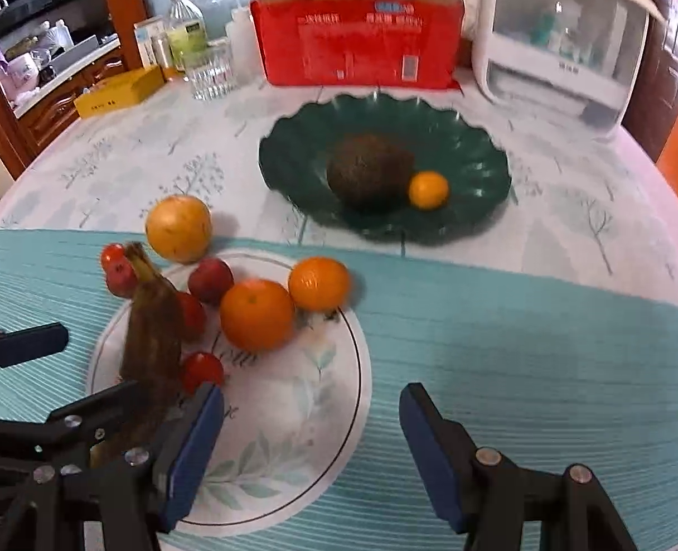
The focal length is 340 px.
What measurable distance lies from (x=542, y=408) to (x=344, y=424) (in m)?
0.133

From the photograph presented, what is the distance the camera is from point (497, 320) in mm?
225

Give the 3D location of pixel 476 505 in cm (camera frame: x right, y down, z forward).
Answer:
(3.4, 5.3, 6.2)

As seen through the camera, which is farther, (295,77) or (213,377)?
(295,77)

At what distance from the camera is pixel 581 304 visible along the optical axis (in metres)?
0.230

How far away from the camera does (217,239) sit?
274 mm

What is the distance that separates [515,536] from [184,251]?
253mm

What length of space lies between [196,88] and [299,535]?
58.1 centimetres

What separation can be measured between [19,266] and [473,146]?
536 mm

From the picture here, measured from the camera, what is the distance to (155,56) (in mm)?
514

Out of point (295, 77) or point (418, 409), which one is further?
point (295, 77)

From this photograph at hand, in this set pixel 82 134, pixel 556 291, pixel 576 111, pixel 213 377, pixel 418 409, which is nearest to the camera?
pixel 418 409

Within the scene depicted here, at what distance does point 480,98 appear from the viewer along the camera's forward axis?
45.0 centimetres

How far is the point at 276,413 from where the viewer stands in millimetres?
189

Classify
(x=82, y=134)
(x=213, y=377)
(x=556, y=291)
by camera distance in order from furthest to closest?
(x=82, y=134), (x=556, y=291), (x=213, y=377)

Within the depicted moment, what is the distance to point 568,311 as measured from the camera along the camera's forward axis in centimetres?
22.7

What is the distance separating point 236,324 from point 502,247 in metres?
0.218

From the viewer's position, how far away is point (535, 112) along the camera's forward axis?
1.396 feet

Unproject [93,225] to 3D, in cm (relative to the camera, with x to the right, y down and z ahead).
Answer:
(-26.3, -6.0, 29.7)

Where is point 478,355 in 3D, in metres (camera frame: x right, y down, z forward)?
(0.094, 0.051, 0.209)

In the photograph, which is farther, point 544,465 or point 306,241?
point 306,241

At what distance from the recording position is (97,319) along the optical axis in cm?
22.7

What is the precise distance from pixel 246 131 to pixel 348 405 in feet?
1.116
